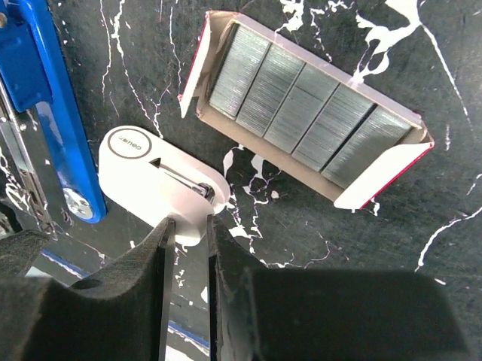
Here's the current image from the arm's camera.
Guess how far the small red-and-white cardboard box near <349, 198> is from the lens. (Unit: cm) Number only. 11.3
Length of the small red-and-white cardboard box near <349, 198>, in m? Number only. 0.078
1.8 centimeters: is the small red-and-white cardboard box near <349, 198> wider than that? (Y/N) Y.
